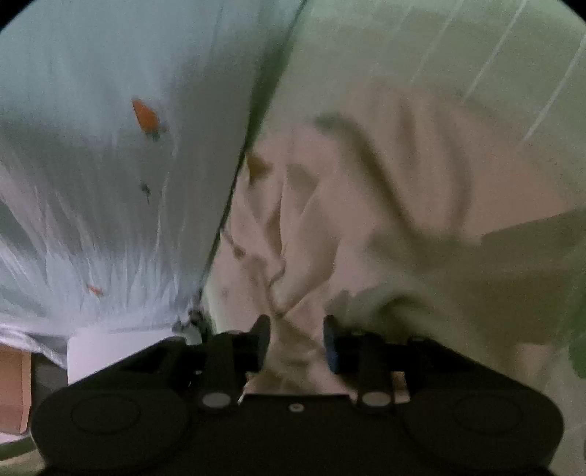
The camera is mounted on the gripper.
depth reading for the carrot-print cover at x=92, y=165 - 27.6 cm
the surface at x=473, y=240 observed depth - 11.4 cm
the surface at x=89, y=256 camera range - 39.7 cm
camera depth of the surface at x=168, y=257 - 52.0 cm
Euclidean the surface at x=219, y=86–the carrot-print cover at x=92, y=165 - 20.5 cm
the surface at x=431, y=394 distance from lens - 5.3 cm
